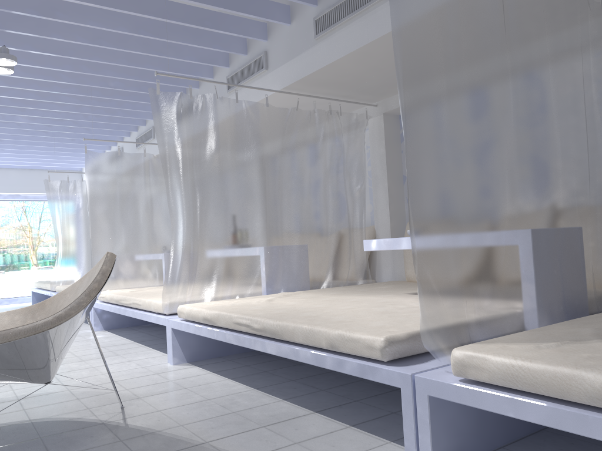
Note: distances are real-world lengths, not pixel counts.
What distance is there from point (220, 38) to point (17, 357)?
10.7 ft

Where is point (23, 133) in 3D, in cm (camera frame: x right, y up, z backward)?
(-374, 124, -703)

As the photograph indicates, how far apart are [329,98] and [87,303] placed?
2.85m

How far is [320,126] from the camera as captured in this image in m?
4.30

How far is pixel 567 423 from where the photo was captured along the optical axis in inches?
49.4

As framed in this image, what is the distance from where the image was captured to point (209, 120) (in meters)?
3.74

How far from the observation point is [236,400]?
8.34 ft

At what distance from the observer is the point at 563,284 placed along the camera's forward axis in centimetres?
220

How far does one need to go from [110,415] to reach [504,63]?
229 cm

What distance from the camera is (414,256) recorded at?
66.3 inches

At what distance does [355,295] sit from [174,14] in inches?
96.3

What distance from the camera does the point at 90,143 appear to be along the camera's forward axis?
784cm

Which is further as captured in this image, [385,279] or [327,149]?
[385,279]

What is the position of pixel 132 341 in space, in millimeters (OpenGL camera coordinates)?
(-1452, -1001, -4494)

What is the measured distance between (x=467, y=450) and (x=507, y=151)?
1.12m

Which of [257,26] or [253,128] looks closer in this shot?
[253,128]

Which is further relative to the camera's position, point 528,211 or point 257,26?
point 257,26

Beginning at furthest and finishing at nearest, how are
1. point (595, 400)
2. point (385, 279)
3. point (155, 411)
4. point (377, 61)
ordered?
point (385, 279) > point (377, 61) > point (155, 411) > point (595, 400)

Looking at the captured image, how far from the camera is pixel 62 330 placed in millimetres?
2082

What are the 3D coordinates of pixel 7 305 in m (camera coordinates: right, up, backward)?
(-5.23, -1.42, -9.29)

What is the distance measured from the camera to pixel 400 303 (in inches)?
104

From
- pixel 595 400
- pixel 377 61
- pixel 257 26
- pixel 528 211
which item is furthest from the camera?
pixel 257 26

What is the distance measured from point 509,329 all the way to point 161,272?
439cm
